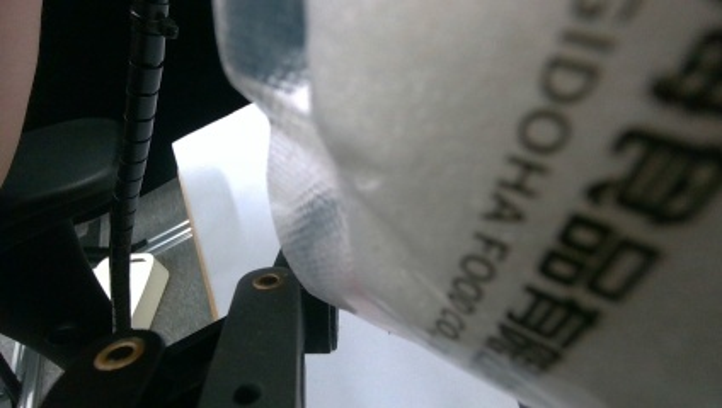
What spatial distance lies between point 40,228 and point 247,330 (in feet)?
0.718

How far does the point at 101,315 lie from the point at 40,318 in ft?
0.129

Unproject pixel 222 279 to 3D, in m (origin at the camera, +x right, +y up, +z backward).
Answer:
(-0.096, -0.053, -0.258)

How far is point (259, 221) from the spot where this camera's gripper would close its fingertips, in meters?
0.189

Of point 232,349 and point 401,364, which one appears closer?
point 232,349

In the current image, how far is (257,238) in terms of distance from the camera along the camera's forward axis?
272 mm

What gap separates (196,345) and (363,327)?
0.486 feet

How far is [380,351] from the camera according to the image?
0.663ft

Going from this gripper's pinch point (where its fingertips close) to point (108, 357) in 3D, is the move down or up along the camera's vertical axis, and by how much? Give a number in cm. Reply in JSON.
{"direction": "down", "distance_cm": 2.1}

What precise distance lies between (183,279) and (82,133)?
969mm

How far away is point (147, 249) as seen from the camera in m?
1.200

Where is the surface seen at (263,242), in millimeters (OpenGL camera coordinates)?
(-71, -28, -269)

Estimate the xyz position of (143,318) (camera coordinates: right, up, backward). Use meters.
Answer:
(-0.589, -0.314, -1.001)

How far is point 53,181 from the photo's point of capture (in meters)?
0.213

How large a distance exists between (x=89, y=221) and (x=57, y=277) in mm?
1290

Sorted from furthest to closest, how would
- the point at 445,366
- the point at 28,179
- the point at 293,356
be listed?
the point at 28,179
the point at 445,366
the point at 293,356

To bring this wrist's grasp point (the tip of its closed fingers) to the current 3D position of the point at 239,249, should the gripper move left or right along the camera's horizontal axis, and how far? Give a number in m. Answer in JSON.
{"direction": "left", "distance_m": 0.097}

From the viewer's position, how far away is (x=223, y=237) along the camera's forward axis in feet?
0.920

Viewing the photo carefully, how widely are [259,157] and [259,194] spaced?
0.043 metres

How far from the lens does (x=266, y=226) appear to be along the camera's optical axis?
277 millimetres

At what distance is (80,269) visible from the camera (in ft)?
0.887

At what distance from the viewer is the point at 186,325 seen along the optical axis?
100.8 centimetres

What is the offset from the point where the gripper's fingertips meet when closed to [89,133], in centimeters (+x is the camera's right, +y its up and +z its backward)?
(-19.0, 5.3, -13.3)

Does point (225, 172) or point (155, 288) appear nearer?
point (225, 172)

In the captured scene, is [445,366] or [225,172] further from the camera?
[225,172]

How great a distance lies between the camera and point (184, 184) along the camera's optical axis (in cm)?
32.5

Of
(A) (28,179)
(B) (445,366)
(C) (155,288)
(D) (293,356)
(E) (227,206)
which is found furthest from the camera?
(C) (155,288)
